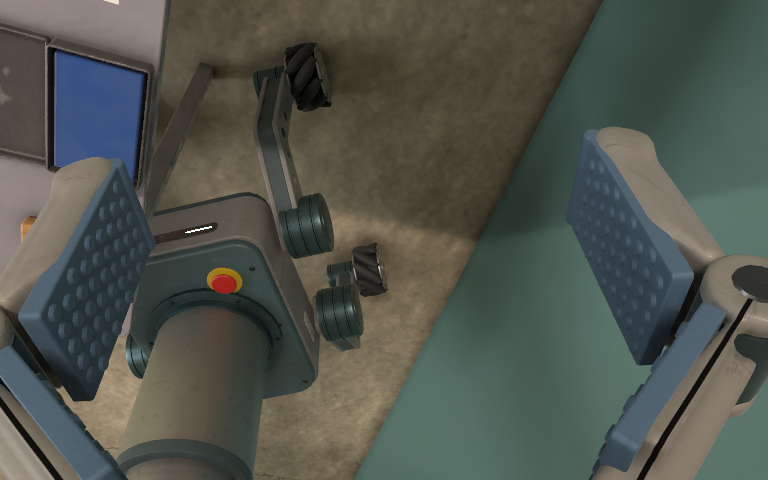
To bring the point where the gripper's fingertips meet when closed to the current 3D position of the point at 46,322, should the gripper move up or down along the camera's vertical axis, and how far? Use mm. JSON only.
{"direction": "down", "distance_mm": 25}

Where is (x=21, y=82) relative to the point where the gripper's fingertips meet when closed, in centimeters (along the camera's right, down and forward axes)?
(-27.0, -10.8, 32.5)

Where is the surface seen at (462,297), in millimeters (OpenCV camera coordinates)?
(173, 127, 1339)

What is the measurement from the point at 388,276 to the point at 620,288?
1.257m

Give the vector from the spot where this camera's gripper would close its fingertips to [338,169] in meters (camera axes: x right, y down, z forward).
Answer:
(-0.084, -0.127, 1.058)

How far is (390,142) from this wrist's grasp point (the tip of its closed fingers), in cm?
104.3

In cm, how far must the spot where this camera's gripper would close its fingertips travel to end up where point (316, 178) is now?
108.1

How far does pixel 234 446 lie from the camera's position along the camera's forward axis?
0.699 meters

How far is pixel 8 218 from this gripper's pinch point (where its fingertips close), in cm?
51.8

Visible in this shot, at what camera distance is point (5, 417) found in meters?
0.081

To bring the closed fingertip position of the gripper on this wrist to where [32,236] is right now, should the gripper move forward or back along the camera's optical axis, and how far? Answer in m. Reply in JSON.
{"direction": "back", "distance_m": 0.027}

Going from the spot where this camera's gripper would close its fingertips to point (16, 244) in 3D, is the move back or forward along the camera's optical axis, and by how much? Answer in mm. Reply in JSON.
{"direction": "forward", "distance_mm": 419}

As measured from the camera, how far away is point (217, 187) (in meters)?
1.203

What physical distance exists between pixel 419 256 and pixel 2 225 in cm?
90.3

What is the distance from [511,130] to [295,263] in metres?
0.538

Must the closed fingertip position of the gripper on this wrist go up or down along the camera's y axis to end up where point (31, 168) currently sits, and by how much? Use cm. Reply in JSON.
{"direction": "up", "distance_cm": 4.8}

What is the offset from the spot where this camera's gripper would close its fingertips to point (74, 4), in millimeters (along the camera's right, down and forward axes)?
(-215, -156, 296)

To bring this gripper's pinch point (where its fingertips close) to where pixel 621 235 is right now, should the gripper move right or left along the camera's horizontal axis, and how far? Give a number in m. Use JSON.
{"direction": "right", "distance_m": 0.050}

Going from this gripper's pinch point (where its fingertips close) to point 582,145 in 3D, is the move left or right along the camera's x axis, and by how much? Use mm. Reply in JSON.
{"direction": "right", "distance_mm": 48}

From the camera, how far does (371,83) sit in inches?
42.90
